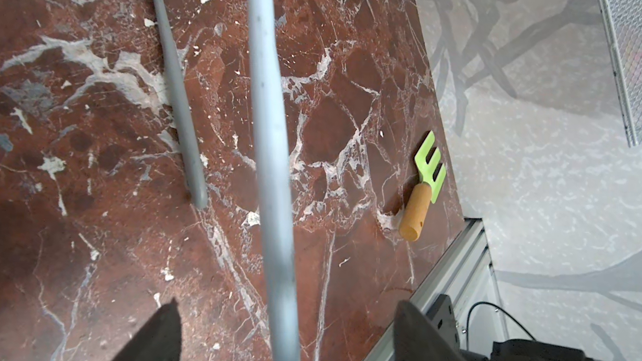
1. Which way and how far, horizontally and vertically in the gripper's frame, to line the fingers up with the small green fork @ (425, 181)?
Right: 18.7 cm; down: 15.1 cm
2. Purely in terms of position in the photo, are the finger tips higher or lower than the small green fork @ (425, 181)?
Lower
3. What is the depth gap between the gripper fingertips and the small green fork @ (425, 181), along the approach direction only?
29.2 cm
